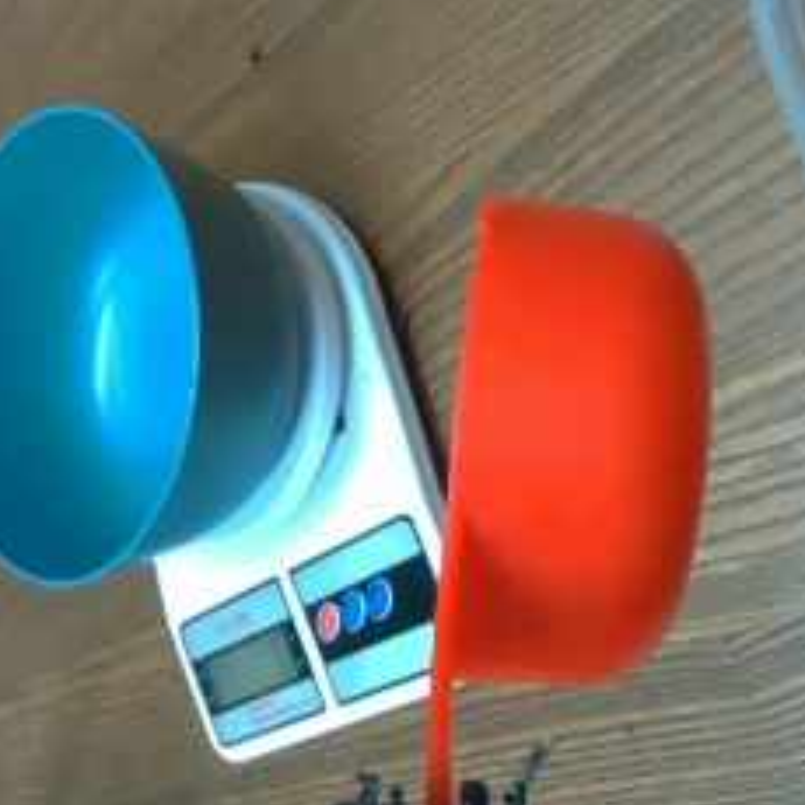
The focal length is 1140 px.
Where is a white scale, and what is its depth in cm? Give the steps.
Position in the image: (302, 586)
Opposite edges: (278, 748), (333, 215)
Size in pixels = √((333 - 278)² + (748 - 215)²) = 536 px
Physical size ≈ 20.9 cm
Distance = focal length × physical size / size in pixels = 1140 × 20.9 / 536 = 44.5 cm
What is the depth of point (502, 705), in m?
0.404
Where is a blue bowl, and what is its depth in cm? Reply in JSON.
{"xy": [117, 302], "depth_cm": 46.6}
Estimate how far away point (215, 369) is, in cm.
35.0
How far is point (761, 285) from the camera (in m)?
0.345
